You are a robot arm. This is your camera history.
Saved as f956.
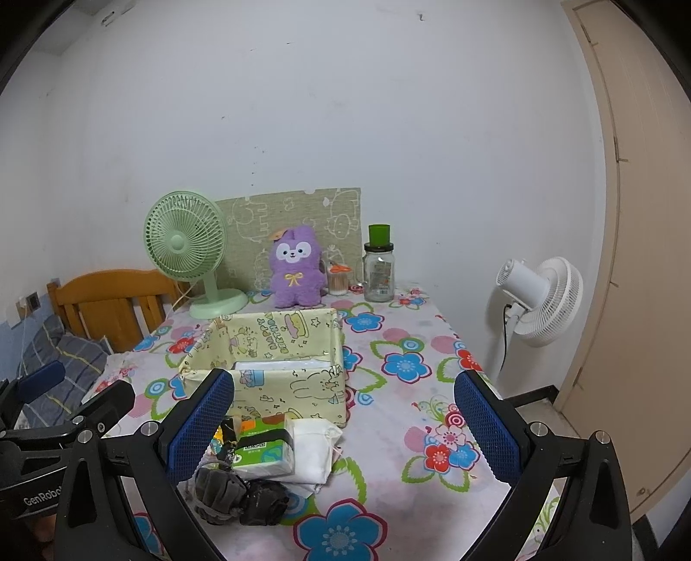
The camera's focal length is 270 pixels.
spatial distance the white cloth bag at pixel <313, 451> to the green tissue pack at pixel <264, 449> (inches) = 2
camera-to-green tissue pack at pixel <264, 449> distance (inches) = 8
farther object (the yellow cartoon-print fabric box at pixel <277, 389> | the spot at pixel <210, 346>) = spot at pixel <210, 346>
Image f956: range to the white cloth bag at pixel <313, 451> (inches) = 9
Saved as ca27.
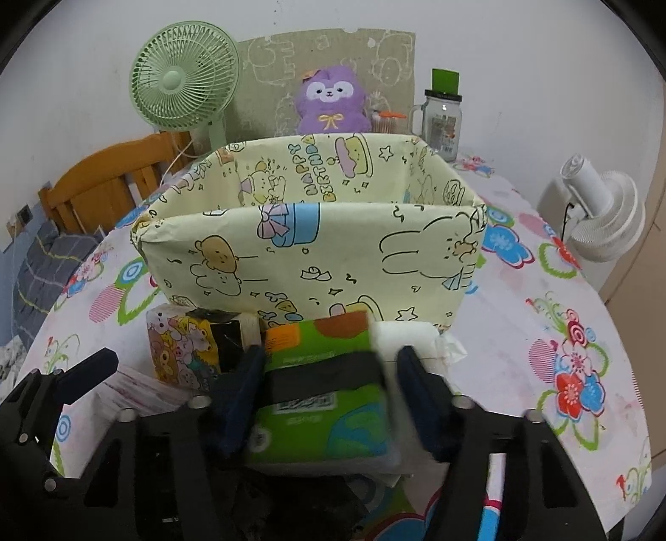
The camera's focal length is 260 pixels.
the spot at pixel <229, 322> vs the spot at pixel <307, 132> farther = spot at pixel <307, 132>
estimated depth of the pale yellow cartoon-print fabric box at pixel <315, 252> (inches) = 5
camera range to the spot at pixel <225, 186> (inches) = 9
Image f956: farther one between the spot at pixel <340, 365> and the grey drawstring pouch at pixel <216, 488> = spot at pixel <340, 365>
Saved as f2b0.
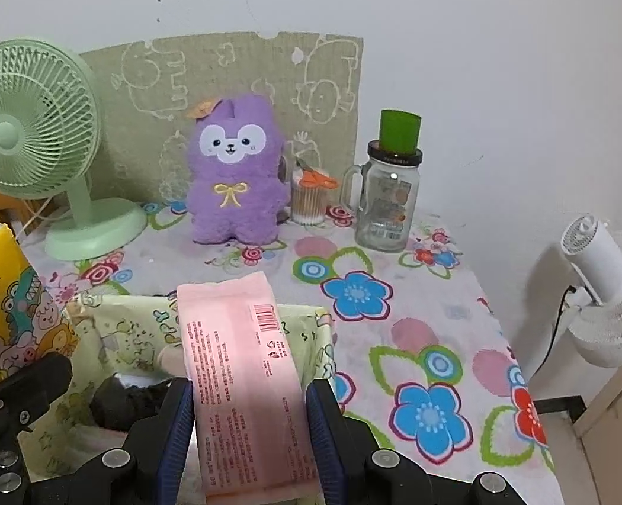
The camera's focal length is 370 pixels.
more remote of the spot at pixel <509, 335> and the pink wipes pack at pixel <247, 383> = spot at pixel <509, 335>
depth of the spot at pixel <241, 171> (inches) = 18
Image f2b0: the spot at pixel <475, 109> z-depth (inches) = 21
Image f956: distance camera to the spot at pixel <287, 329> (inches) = 16
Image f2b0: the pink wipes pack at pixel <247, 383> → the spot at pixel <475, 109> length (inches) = 23
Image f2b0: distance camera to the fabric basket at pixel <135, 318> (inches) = 10
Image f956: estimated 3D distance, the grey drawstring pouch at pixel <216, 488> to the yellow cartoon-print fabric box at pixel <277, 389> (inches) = 5
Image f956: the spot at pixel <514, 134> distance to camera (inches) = 24
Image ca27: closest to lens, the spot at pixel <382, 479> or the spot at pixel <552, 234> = spot at pixel <382, 479>
